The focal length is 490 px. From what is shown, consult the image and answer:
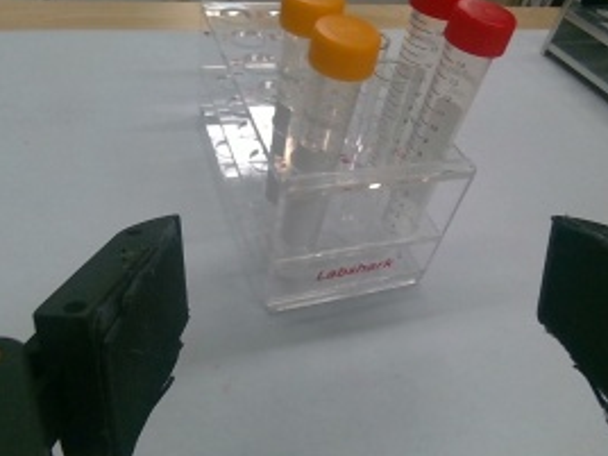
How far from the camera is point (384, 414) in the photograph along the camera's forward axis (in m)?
0.191

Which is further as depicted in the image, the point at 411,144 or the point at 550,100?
the point at 550,100

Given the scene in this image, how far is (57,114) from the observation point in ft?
0.962

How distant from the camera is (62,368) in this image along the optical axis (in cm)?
6.5

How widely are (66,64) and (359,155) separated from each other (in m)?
0.242

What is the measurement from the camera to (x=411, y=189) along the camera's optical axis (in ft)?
0.639

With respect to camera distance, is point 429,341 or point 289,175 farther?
point 429,341

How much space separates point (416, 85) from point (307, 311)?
4.16 inches

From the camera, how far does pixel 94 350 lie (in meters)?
0.064

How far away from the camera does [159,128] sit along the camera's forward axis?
0.978 ft

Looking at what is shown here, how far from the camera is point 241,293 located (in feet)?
0.727

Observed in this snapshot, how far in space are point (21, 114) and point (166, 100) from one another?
0.083 meters

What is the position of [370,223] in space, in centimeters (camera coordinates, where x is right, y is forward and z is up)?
(2.8, 20.7, 0.2)

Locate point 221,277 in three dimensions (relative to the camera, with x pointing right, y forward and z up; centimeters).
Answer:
(-3.8, 22.6, -2.3)

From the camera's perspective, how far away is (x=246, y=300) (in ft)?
0.720

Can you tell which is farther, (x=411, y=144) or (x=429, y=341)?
(x=429, y=341)

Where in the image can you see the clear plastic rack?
(332, 193)

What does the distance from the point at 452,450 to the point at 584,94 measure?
35.3 centimetres
